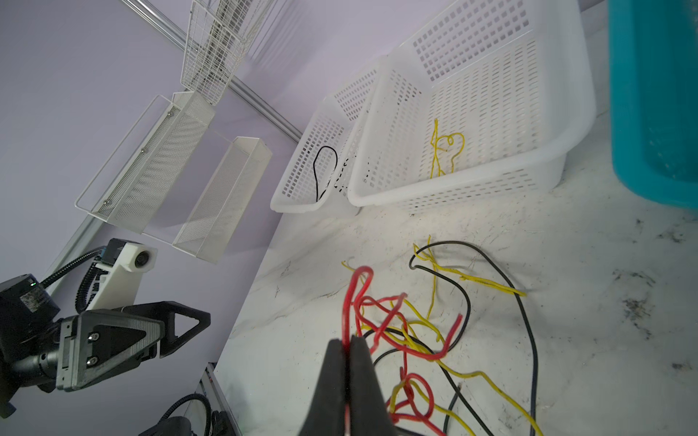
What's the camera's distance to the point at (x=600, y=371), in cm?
Depth: 18.6 cm.

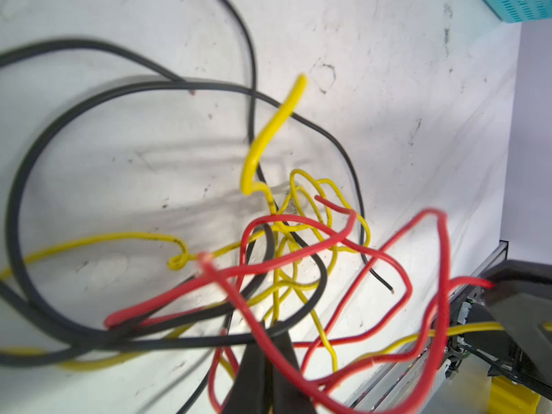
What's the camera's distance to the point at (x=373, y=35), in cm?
Depth: 18.7 cm.

